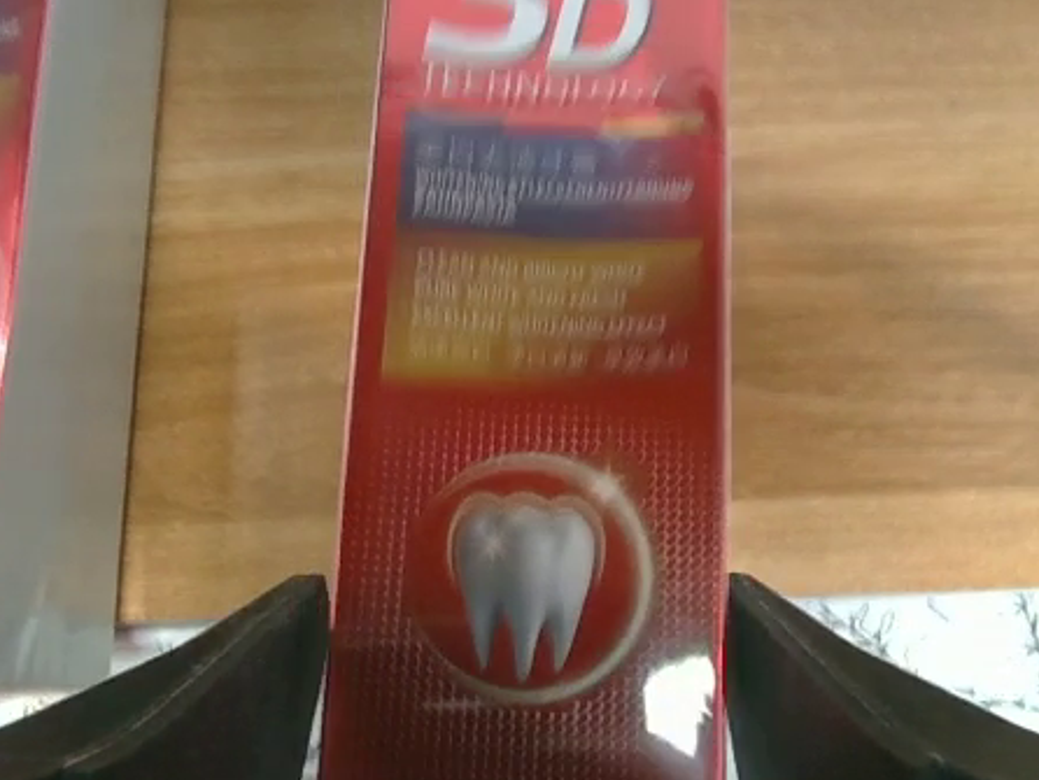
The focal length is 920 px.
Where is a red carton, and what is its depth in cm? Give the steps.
Location: (522, 760)
Endpoints: (350, 420), (727, 430)
Span in pixels = √((727 - 350)² + (430 - 420)²) = 377 px
Actual span ≈ 5.5 cm
Depth = focal length × actual span / span in pixels = 920 × 5.5 / 377 = 13.4 cm
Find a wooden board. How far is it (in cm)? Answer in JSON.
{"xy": [1000, 110], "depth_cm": 18.2}
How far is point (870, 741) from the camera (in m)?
0.086
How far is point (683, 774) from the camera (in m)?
0.124
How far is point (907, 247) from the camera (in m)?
0.178
